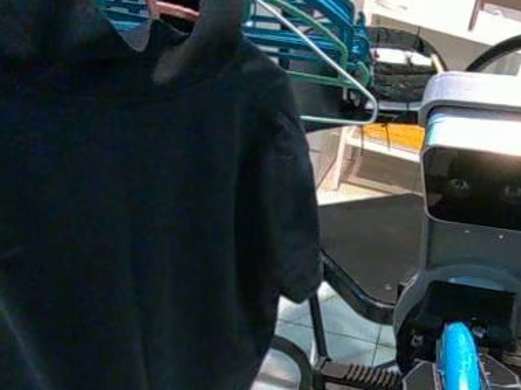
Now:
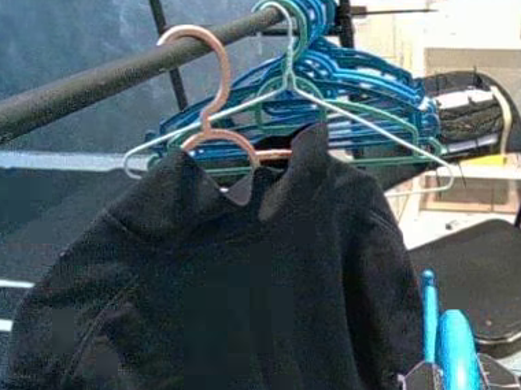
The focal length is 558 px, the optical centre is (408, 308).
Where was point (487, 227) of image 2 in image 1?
[404, 201]
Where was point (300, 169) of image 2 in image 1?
[207, 38]
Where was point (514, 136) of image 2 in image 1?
hidden
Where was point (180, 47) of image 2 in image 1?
out of view
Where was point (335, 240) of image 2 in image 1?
[237, 137]
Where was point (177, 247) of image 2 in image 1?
[43, 79]
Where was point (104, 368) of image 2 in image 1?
out of view
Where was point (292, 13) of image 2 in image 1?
out of view
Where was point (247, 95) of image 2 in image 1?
out of view
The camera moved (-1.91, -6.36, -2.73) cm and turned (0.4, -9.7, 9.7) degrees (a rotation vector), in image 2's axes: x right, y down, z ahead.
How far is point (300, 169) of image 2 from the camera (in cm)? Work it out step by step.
In image 1: (207, 38)
Lens distortion: small
Without the rotation = (207, 38) rotated by (-0.4, 9.7, -9.7) degrees = (269, 84)
Disparity in y = 84 - 169 = -85 px
Pixels from centre = 84 - 308 = -224 px
Depth = (focal length * move down - pixels from centre * move ahead) / disparity = (558 * (-6.36) - (-224) * (-2.73)) / (-85) = (-3548.88 - 611.52) / (-85) = -4160.4 / (-85) = 48.9 cm
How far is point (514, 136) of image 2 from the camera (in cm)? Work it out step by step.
In image 1: hidden, so can't triangulate
Depth ≈ 106.0 cm
